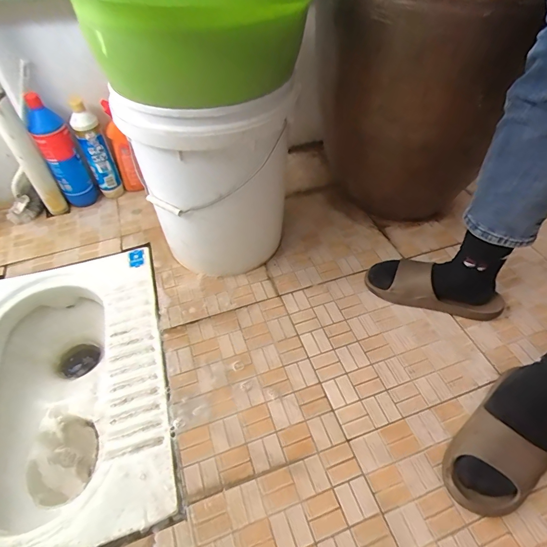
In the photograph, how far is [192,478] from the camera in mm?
504

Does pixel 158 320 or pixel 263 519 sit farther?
pixel 158 320

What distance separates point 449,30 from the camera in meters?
0.462

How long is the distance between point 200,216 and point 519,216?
1.629 feet

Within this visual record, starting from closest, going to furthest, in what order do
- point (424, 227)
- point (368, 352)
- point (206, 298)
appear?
point (368, 352) < point (206, 298) < point (424, 227)

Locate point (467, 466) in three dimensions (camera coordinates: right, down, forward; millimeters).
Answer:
(267, 264, 488)

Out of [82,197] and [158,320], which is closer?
[158,320]

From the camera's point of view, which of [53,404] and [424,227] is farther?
[424,227]

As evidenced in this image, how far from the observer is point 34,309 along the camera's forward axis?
75.9 centimetres

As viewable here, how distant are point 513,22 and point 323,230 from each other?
0.491m

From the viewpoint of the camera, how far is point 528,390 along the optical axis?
1.711 feet

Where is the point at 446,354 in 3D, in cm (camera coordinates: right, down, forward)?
(30.5, 14.4, 62.8)

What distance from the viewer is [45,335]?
0.775 m

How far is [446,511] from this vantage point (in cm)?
48.0

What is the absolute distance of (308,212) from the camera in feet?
2.877

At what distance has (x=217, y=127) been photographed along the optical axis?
479 mm

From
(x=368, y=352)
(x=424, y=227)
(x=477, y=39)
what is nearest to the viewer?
(x=477, y=39)

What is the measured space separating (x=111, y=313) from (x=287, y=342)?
0.352m

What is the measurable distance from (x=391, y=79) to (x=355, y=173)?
0.202m

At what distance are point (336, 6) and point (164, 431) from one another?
0.679 metres

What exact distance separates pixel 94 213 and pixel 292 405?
701 millimetres

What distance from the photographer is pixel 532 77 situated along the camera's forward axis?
0.396 m

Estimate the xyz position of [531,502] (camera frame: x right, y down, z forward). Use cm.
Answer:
(35.0, 31.1, 48.3)
